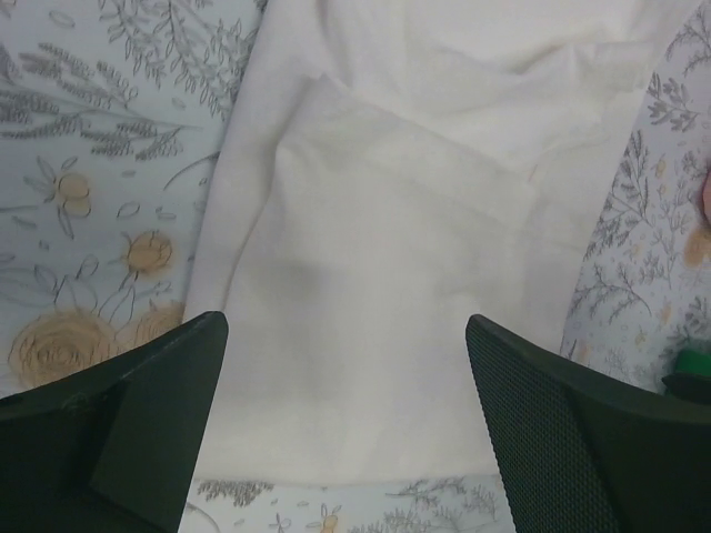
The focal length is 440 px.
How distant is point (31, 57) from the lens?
6.21 inches

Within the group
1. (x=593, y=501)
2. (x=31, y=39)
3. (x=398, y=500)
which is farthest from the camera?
(x=398, y=500)

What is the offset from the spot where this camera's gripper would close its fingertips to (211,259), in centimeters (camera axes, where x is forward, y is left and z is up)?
(5.4, 6.2, 2.3)

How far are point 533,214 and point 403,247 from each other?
10.5 cm

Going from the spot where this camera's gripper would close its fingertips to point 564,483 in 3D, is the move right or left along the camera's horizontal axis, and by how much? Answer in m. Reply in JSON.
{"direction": "right", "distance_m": 0.043}

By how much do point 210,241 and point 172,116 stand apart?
0.056 meters

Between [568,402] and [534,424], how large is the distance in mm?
16

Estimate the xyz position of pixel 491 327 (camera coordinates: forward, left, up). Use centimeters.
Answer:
(12.9, -4.3, -1.7)

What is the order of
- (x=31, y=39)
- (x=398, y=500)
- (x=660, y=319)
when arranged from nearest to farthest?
(x=31, y=39), (x=398, y=500), (x=660, y=319)

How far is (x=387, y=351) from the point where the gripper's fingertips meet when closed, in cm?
12.0

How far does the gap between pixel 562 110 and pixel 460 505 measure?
0.292m

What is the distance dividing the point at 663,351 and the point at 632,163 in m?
0.201

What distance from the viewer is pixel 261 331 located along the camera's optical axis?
22.3 centimetres

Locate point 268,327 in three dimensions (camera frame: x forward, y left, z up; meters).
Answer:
(0.224, 0.040, -0.029)

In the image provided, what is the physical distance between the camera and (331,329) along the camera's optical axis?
0.241 metres

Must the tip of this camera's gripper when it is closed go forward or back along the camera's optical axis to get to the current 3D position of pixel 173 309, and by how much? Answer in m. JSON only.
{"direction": "forward", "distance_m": 0.052}

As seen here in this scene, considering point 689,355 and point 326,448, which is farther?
point 689,355

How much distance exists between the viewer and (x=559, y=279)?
319mm

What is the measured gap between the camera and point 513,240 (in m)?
0.289

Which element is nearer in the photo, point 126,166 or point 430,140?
point 126,166

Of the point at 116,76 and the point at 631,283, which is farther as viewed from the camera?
the point at 631,283

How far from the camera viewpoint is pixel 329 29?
0.203 metres

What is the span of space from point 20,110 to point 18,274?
63 millimetres

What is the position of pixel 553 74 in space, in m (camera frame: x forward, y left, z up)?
(0.271, -0.130, 0.123)

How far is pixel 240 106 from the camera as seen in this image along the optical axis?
0.193 metres

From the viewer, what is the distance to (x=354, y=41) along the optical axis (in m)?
0.210

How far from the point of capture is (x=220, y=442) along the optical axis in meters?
0.225
